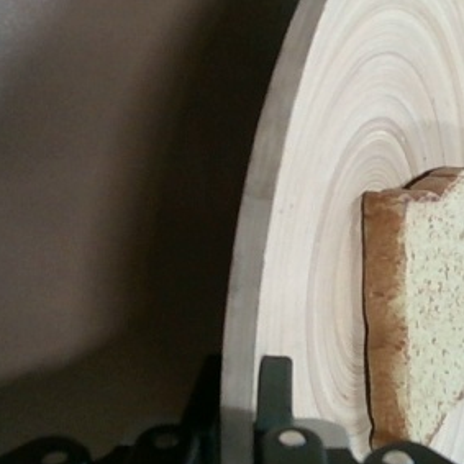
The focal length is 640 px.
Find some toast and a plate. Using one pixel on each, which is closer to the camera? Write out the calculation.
Toast: pixel (445, 286), depth ~ 28.3 cm
Plate: pixel (395, 71), depth ~ 25.7 cm
Compare the depths: 25.7 < 28.3
Closer to the camera: plate
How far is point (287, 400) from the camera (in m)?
0.138
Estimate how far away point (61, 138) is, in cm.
15.1
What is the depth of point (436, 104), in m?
0.301
